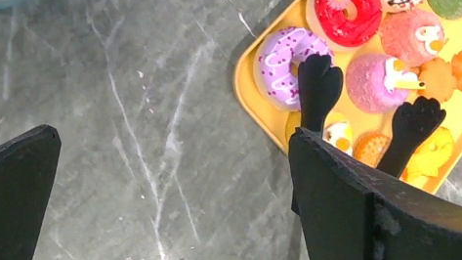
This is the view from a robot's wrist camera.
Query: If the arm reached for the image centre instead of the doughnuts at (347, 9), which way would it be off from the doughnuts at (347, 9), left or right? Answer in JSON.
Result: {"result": "left"}
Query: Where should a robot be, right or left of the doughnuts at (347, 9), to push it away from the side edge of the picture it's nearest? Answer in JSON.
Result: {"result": "right"}
